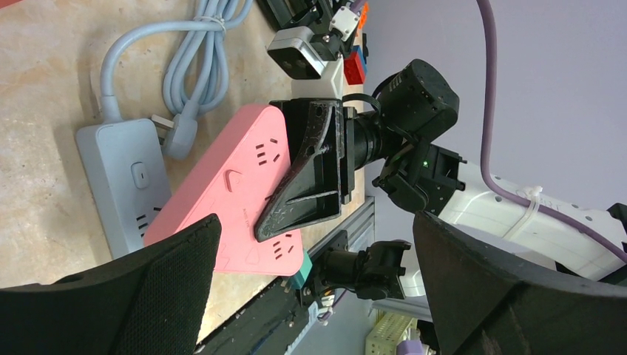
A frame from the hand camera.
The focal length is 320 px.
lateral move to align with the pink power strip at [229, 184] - 61 millimeters to the left
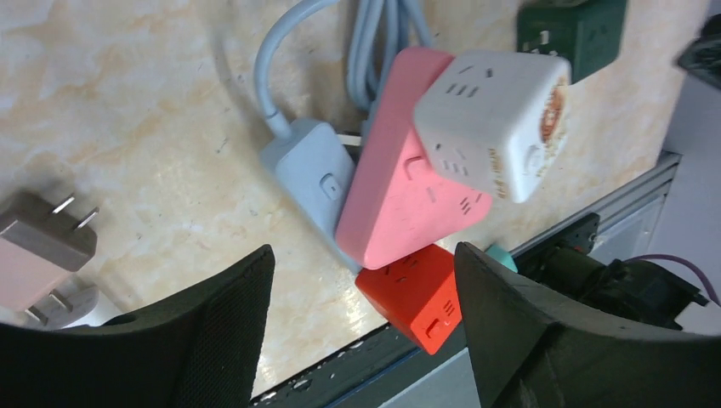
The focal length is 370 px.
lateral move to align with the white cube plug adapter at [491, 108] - 57 millimeters to the right
